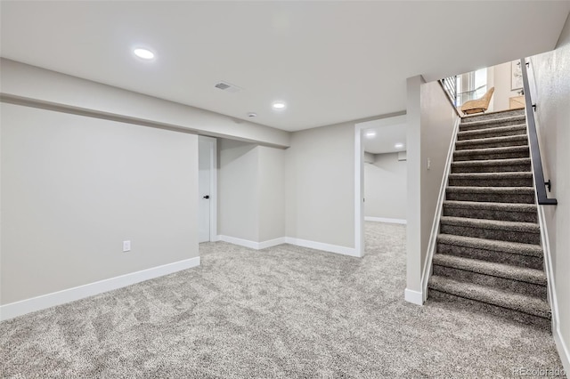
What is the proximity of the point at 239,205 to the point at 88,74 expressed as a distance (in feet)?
10.1

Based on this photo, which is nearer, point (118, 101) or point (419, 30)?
point (419, 30)

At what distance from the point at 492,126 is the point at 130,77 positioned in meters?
5.18

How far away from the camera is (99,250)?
2822 mm

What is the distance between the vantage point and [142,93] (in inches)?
118

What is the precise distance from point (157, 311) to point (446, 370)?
2308 millimetres

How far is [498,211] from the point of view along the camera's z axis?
2992 millimetres

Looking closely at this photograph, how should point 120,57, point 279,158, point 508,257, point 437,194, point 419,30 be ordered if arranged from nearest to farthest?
point 419,30 < point 120,57 < point 508,257 < point 437,194 < point 279,158

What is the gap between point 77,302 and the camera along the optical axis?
2586 millimetres

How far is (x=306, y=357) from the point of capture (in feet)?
5.74

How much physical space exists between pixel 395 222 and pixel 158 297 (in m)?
7.08

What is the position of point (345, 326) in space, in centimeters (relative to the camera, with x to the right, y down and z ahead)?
(49, 112, 212)

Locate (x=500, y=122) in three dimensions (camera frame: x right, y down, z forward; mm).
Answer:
(3404, -1060, 4086)

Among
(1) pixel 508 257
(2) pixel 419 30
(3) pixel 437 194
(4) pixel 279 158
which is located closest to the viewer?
(2) pixel 419 30

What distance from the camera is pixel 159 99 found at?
10.4ft

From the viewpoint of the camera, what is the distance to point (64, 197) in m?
2.59

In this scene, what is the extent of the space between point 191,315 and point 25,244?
166 centimetres

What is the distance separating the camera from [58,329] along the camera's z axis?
2094 millimetres

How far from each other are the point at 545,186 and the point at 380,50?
1791 mm

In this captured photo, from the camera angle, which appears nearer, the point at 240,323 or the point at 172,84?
the point at 240,323

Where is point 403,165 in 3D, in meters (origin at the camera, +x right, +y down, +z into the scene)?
(3.60, -0.75, 7.90)

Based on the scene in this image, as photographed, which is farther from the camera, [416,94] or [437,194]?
[437,194]

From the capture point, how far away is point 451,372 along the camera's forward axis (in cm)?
160
